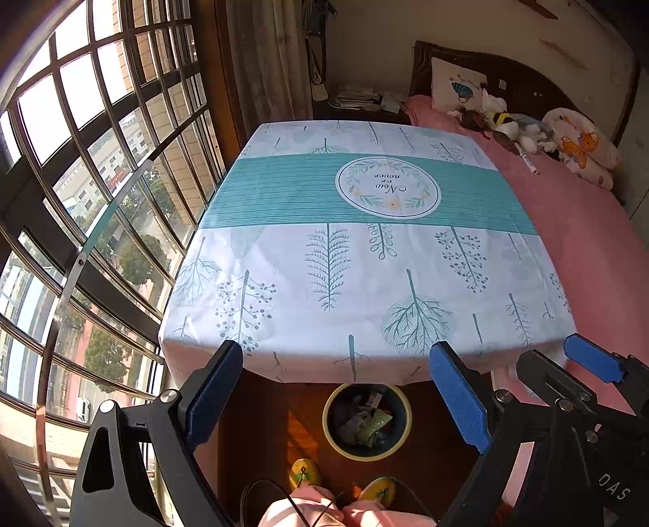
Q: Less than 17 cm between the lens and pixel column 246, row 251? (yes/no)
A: No
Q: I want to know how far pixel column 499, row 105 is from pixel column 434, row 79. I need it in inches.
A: 15.9 in
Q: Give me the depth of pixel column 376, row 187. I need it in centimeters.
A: 43.7 cm
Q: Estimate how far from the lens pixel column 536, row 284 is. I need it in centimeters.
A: 31.8 cm
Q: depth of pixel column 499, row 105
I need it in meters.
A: 0.921 m
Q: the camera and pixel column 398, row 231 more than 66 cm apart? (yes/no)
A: No
